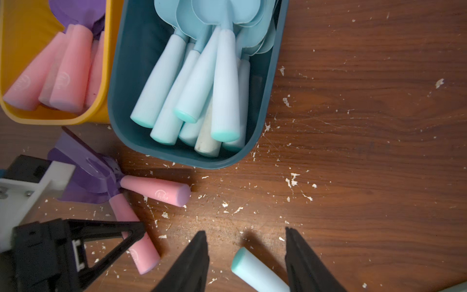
**Using the camera's axis convention (x right, y down, z forward), give the vector in centimeters that goes from the gripper's fingertips to the loose turquoise shovel.**
(2.0, 8.3, 9.3)

